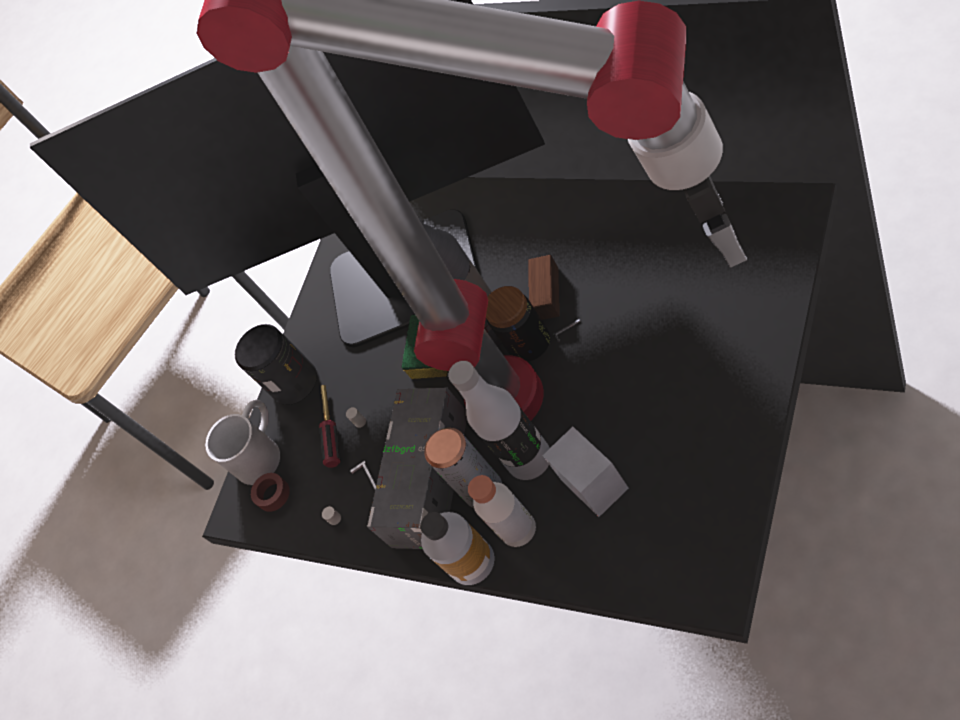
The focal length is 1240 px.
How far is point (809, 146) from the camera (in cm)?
169.9
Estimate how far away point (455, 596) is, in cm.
238.2
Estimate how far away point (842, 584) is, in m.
2.122
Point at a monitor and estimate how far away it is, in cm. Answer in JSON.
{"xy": [259, 187], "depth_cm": 158.1}
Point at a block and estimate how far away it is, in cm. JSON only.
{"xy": [544, 286], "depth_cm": 164.9}
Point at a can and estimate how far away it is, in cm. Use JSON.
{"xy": [457, 461], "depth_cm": 145.1}
